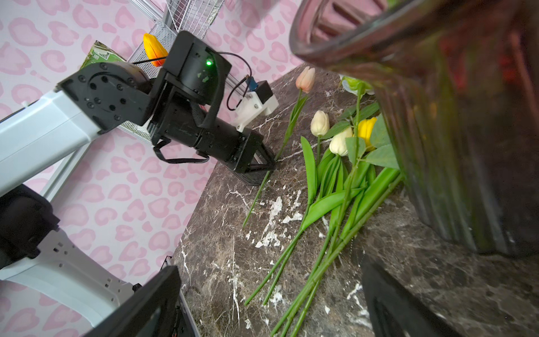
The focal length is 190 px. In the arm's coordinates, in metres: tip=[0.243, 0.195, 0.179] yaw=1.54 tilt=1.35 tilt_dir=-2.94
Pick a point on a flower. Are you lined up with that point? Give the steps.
Flower: pixel (337, 145)
Spot straight below the gripper: (398, 323)
Offset right in the picture ≈ 0.017 m (as if seen from straight overhead; perspective puts the point's pixel left of the landing spot)
Offset up in the picture ≈ 0.202 m
Picture right, in the arm's axes = (cos(yaw), sin(yaw)) = (cos(1.54), sin(1.54)) = (0.031, 1.000)
Picture up, in the arm's axes = (-sin(yaw), cos(yaw)) = (-1.000, 0.031)
Move = offset right × picture right + offset up × picture up = 0.017 × (0.031, 1.000) + 0.202 × (-1.000, 0.031) = (-0.201, 0.023) m
New position = tip + move = (0.243, 0.195) + (-0.201, 0.023) = (0.042, 0.218) m
Distance to move = √((-0.201)² + 0.023²) = 0.202 m
Lined up (within 0.02 m)? 0.202 ≥ 0.02, so no
